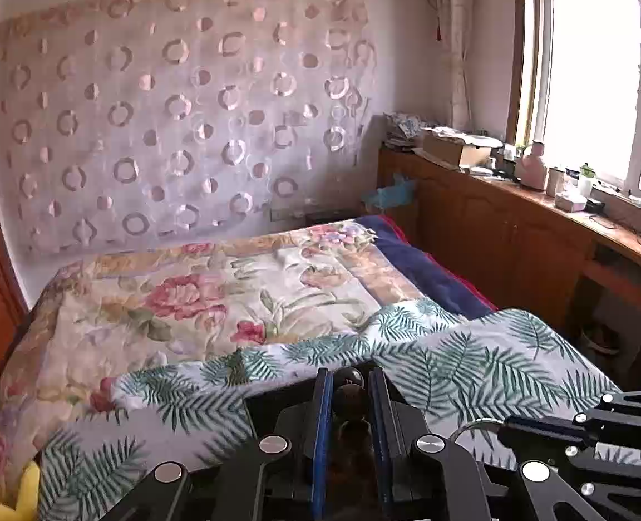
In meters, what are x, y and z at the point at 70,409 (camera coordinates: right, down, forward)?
(-0.551, 0.297, 0.539)

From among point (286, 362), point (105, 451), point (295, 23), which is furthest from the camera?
point (295, 23)

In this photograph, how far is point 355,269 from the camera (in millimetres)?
1176

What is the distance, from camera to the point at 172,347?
2.595ft

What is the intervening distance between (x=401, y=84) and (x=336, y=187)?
854 millimetres

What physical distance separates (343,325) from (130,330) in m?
0.60

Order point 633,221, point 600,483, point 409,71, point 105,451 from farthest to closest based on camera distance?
point 409,71 → point 633,221 → point 105,451 → point 600,483

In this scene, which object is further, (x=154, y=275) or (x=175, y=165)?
(x=175, y=165)

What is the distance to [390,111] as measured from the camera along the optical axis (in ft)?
6.96

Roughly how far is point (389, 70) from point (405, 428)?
235.3cm

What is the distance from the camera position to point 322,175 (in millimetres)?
2125

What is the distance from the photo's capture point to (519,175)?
1.51 metres

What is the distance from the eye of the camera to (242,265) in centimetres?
120.2

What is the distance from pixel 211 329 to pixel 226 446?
619 mm

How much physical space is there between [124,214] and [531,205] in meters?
2.08

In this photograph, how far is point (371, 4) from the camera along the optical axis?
1.74 metres

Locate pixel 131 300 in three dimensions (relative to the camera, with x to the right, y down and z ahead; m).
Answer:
(-0.615, 0.114, 0.984)

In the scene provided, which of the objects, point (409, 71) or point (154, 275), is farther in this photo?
point (409, 71)

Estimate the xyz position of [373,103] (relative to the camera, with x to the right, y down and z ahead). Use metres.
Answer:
(0.325, -1.031, 2.058)

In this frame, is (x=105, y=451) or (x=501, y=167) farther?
(x=501, y=167)

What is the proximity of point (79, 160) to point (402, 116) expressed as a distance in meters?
1.97

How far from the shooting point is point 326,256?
126.4 cm

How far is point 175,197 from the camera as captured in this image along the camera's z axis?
1.84 m
